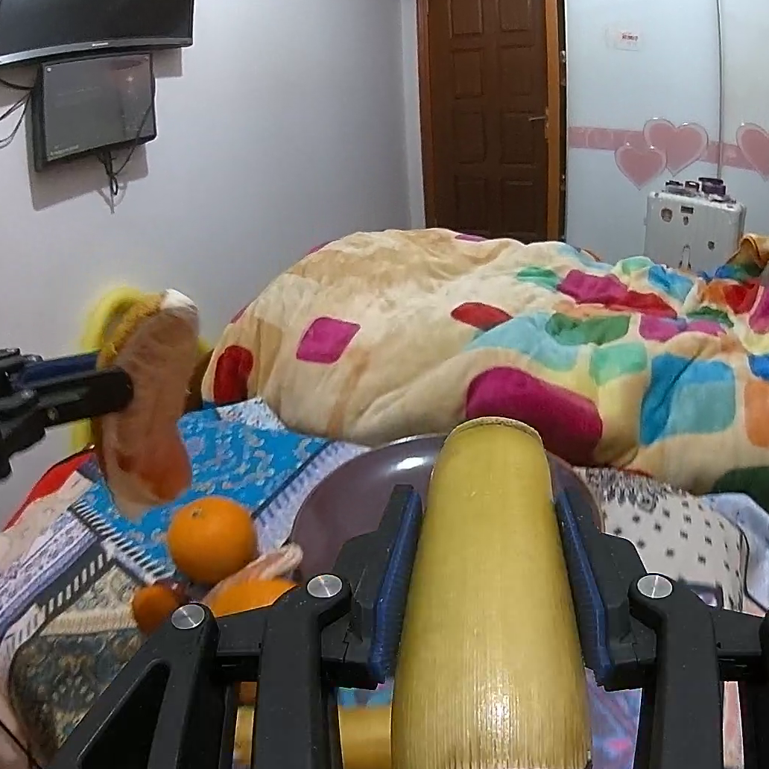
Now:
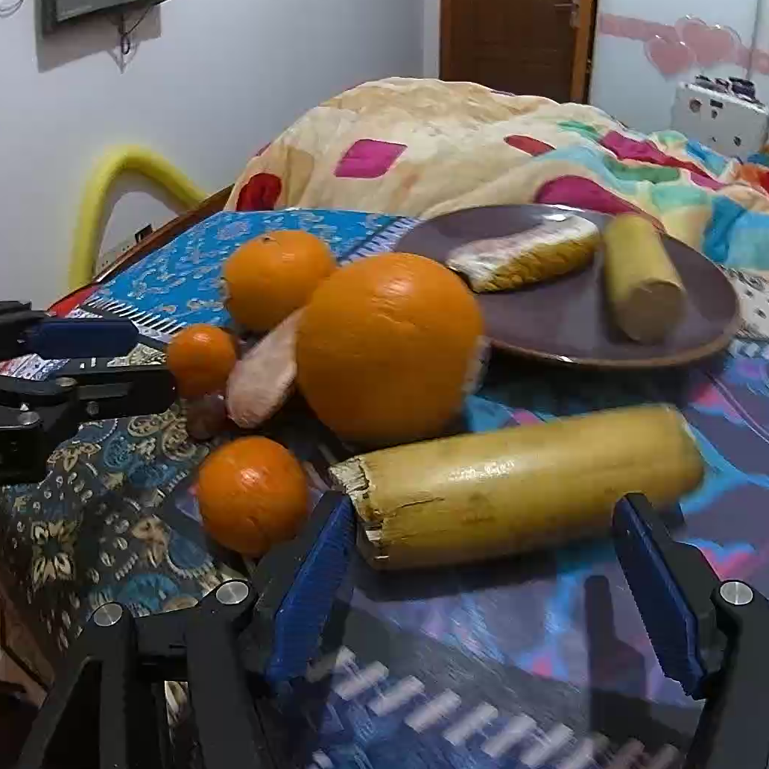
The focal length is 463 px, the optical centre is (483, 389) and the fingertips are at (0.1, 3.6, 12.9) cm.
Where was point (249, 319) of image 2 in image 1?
[190, 576]
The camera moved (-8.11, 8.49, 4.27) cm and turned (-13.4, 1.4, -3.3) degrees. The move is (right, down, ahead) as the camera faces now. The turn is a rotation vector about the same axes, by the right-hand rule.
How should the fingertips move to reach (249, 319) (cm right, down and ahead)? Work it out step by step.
In image 1: (190, 576)
Lens distortion: too large to triangulate
Depth ≈ 20.3 cm
Right of the camera ≈ -11.4 cm
Down from the camera ≈ -3.4 cm
Offset = (right, down, depth) − fingertips = (-11.4, -3.4, 20.3) − (0.1, 3.6, 12.9) = (-11.5, -7.0, 7.4) cm
Would the fingertips close on that exact spot? no
